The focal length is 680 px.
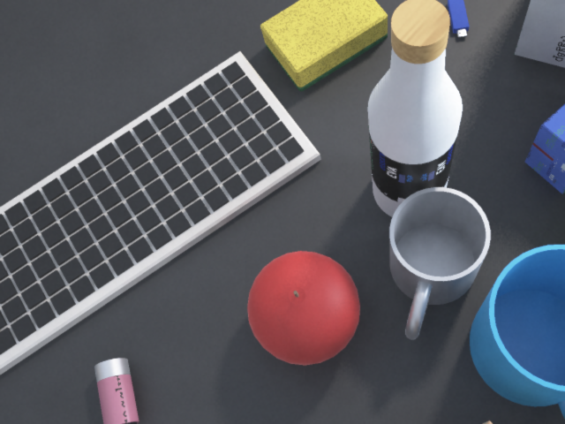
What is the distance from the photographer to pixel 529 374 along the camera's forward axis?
403 mm

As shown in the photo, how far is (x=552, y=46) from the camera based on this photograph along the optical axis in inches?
22.33

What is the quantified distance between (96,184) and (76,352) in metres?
0.144

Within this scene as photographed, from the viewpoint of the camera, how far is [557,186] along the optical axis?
0.547m

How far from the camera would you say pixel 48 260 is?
22.75 inches

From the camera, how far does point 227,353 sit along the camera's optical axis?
54.6cm

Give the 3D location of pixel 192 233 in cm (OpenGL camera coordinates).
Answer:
(-7.5, -1.8, -57.0)

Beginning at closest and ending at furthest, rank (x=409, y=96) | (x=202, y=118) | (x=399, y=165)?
(x=409, y=96) < (x=399, y=165) < (x=202, y=118)

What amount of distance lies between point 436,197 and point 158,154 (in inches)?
9.71

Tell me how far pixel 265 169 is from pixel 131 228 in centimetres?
12.4

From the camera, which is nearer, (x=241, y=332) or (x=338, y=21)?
(x=241, y=332)

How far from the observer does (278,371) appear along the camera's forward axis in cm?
53.5

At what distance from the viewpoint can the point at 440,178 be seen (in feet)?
1.621

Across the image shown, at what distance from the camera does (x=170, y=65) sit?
0.647 m

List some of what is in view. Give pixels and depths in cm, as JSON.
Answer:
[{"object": "bottle", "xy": [413, 108], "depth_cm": 40.7}, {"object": "battery", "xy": [116, 392], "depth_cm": 52.2}, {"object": "sponge", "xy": [323, 36], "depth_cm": 59.3}, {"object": "plug", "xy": [458, 18], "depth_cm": 61.0}]

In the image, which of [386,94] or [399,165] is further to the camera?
[399,165]

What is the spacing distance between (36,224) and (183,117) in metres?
0.157

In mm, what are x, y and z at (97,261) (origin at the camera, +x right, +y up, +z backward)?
(-154, -41, -571)
